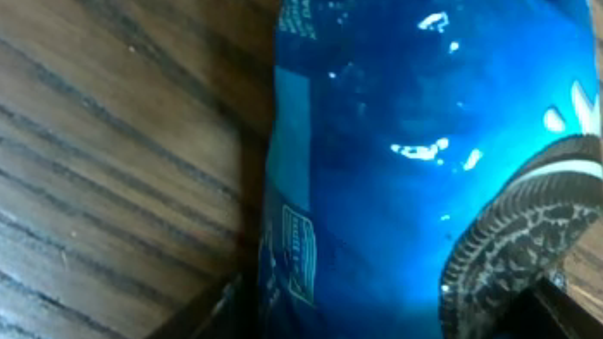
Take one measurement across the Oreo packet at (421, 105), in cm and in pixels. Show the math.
Real span ~ 4.2 cm
Edges: (276, 96), (601, 117)
Span in pixels = sqrt((601 - 276)**2 + (117 - 96)**2) = 326 px
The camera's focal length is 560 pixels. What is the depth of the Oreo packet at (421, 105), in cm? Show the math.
Distance from the camera = focal length * real span / span in pixels = 560 * 4.2 / 326 = 7.2 cm
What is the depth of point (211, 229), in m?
0.094
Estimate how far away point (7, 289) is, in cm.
8.6
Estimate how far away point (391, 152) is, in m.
0.065
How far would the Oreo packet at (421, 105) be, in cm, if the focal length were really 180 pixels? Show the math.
Distance from the camera = focal length * real span / span in pixels = 180 * 4.2 / 326 = 2.3 cm
